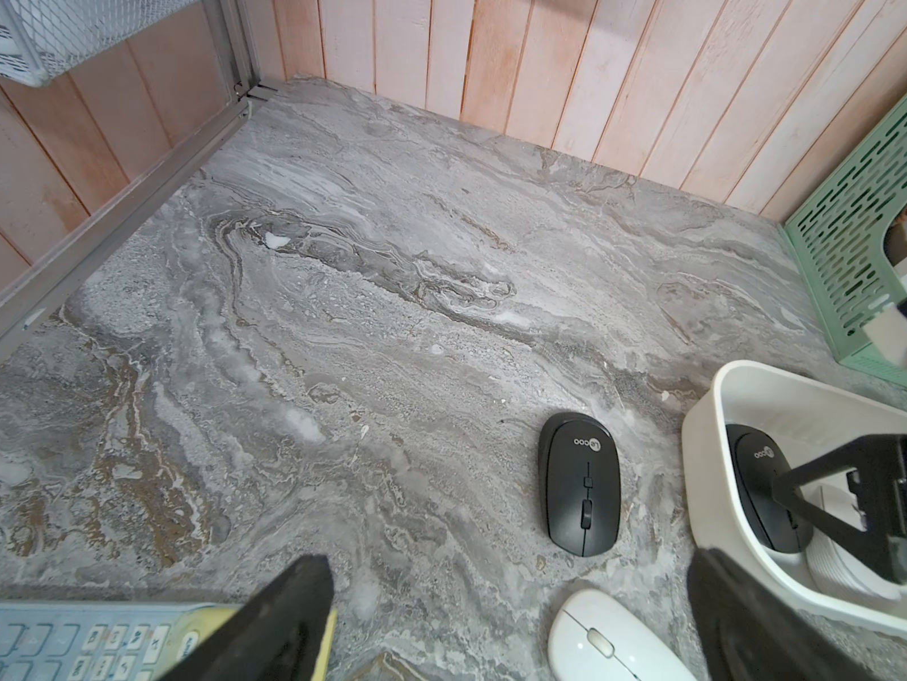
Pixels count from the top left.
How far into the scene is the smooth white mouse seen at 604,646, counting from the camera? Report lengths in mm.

approx. 219 mm

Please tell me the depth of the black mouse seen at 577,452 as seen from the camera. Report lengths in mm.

approx. 269 mm

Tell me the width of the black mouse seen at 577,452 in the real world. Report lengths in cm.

approx. 5.7 cm

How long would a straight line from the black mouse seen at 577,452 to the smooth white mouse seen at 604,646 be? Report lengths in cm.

approx. 10.5 cm

